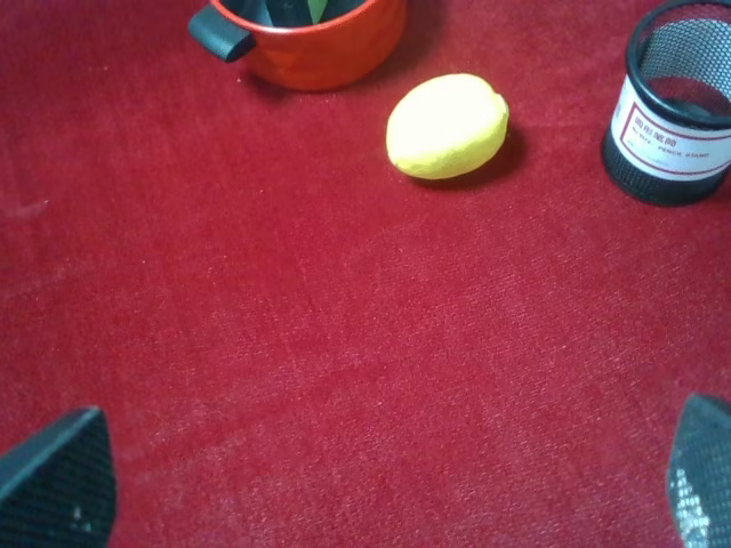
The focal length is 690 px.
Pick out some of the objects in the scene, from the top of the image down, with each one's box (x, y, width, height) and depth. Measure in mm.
1. black mesh pencil holder: [602, 0, 129, 206]; 394 mm
2. red pot: [188, 0, 219, 90]; 482 mm
3. yellow lemon: [386, 73, 123, 106]; 436 mm

